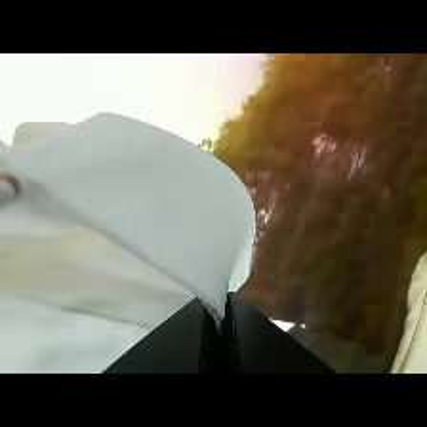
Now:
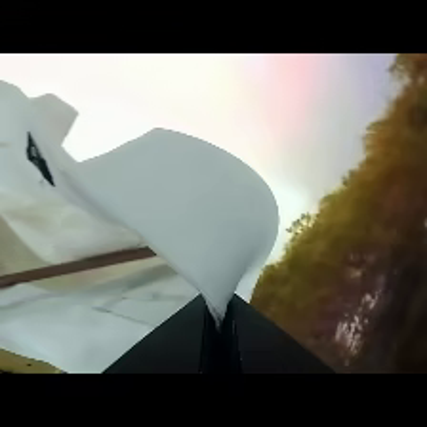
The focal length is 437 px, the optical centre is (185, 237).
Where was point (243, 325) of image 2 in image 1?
on the gripper
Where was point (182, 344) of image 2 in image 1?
on the gripper
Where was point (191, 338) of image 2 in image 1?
on the gripper
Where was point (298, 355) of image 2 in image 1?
on the gripper
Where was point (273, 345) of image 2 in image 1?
on the gripper
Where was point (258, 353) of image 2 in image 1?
on the gripper
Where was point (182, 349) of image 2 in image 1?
on the gripper
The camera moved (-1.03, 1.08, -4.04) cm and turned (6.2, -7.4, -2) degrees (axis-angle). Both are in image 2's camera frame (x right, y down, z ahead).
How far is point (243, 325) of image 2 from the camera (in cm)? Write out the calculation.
Same point in image 1: it moves with the camera, so can't triangulate
Depth ≈ 13.9 cm
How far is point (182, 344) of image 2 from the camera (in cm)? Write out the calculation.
Same point in image 1: it moves with the camera, so can't triangulate
Depth ≈ 12.2 cm
